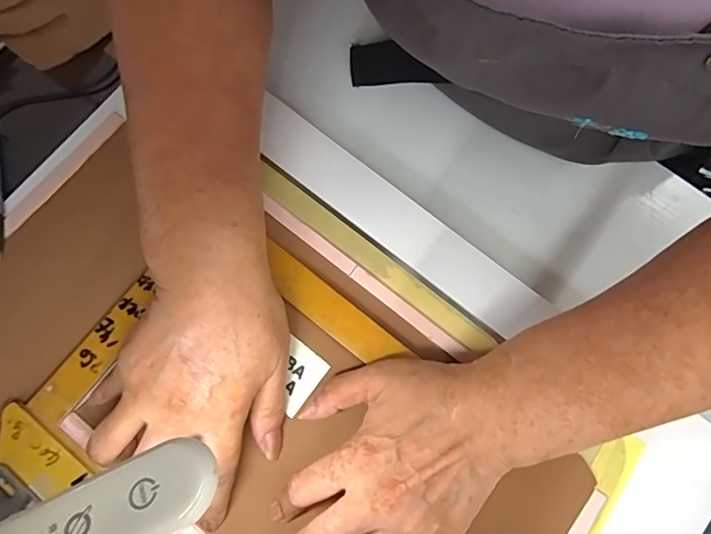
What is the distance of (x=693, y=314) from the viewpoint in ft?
0.73

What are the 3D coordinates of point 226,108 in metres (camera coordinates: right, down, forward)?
(-0.074, -0.092, 0.276)

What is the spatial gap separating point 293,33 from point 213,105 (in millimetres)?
150

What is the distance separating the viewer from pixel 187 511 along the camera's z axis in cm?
16.5

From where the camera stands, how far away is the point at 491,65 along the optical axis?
21.6 centimetres

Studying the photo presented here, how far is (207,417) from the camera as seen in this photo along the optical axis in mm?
277

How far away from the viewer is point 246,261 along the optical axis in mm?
277

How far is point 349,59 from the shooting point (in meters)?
0.38

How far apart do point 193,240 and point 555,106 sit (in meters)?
0.20

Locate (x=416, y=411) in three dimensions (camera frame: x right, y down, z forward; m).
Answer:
(0.035, 0.081, 0.274)

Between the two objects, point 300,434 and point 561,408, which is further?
point 300,434

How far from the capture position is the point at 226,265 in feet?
0.89

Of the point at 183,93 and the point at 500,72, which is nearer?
the point at 500,72

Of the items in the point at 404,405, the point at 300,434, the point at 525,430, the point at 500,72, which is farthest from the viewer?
the point at 300,434

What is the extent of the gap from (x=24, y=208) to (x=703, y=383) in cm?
43.4

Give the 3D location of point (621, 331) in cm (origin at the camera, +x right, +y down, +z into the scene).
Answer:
(13.6, 3.3, 23.8)

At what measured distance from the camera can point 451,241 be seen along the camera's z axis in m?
0.34

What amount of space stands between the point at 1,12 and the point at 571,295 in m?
0.49

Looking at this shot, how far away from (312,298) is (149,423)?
11.8 cm

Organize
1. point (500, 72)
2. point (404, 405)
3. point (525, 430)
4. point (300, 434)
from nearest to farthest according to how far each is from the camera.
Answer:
point (500, 72), point (525, 430), point (404, 405), point (300, 434)

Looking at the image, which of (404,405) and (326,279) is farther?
(326,279)

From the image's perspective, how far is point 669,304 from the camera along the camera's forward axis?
23.0 cm

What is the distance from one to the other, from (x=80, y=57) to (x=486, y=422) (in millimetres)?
389
